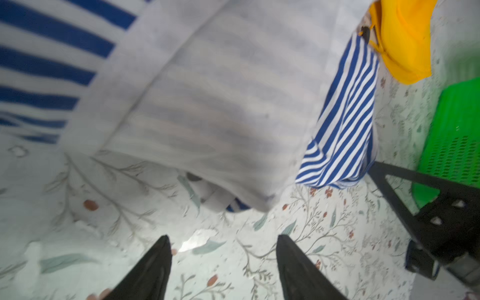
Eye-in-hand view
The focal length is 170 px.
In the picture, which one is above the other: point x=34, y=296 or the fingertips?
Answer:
the fingertips
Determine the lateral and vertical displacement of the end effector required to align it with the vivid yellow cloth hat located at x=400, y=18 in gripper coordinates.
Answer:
right 261 mm, up 137 mm
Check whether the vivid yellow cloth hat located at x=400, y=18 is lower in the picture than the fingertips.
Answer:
no
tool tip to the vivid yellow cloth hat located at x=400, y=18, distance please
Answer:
379 mm
